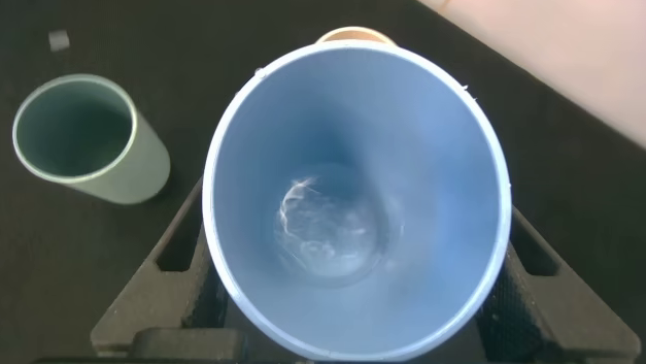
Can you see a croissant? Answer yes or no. No
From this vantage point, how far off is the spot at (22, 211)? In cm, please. ~28 cm
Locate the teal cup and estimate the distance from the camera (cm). (86, 139), 28 cm
